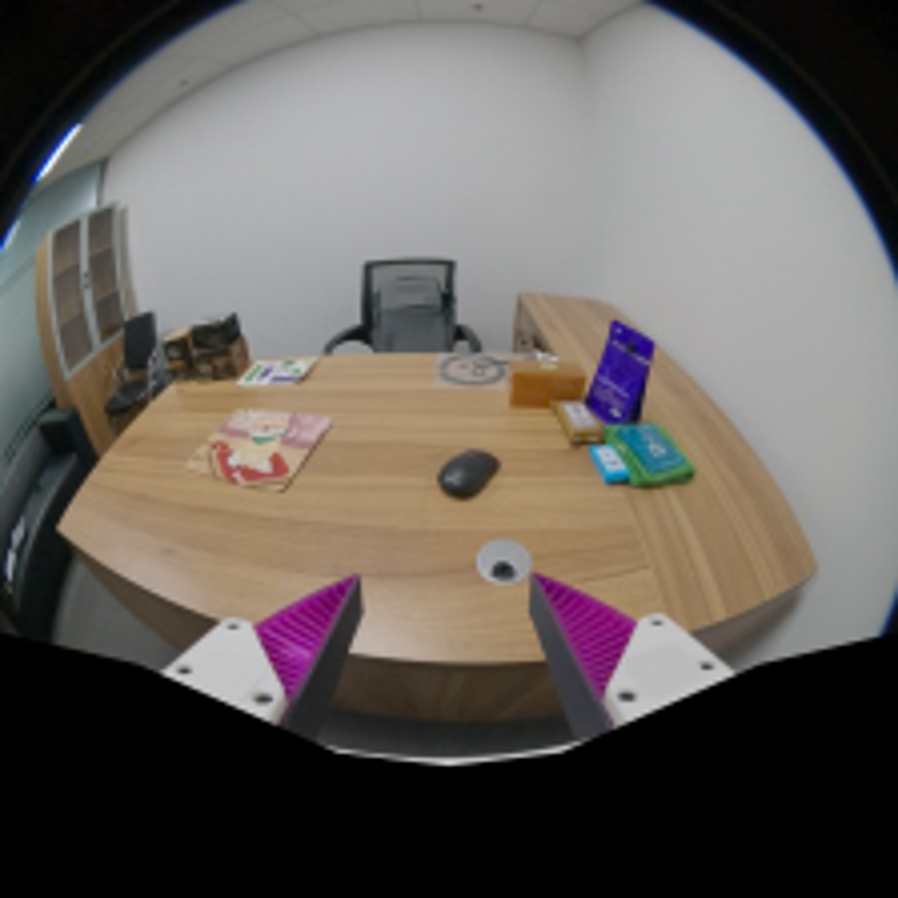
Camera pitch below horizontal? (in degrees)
39
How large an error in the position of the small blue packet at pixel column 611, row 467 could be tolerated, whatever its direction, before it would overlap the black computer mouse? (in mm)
169
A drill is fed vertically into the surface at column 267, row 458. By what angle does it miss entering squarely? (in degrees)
0
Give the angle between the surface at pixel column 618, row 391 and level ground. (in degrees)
81
